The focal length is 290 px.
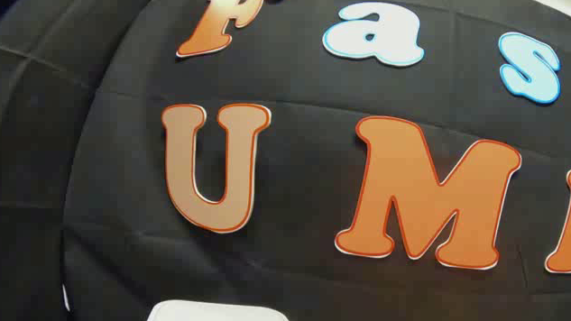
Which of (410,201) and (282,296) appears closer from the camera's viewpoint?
(410,201)

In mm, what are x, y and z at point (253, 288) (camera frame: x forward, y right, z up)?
(643, -94, -344)

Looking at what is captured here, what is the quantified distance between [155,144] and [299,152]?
41.2 centimetres

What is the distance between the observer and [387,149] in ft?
1.87

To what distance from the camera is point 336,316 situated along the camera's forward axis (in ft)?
1.90

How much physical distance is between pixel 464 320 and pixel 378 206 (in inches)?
15.88

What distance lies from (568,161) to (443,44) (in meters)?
0.47

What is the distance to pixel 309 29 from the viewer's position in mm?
693

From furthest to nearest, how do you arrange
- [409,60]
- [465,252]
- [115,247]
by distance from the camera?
[115,247]
[409,60]
[465,252]

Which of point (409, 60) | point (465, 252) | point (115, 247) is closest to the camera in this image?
point (465, 252)

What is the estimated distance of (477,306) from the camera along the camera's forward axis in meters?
0.49

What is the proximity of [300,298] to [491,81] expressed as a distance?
0.76 meters

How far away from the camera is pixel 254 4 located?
76.2 cm

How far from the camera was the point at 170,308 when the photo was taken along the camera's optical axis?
400 millimetres

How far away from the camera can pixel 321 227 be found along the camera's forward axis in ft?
1.95

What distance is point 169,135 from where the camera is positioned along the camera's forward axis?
720 millimetres

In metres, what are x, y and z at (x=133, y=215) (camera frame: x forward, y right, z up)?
(0.718, -0.436, -0.147)

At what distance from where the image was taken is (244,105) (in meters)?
0.62

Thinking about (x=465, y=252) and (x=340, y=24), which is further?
(x=340, y=24)

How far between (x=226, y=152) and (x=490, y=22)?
2.617ft

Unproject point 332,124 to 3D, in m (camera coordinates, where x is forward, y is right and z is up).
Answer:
(0.617, 0.098, 0.089)

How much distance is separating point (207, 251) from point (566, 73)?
114.1 centimetres
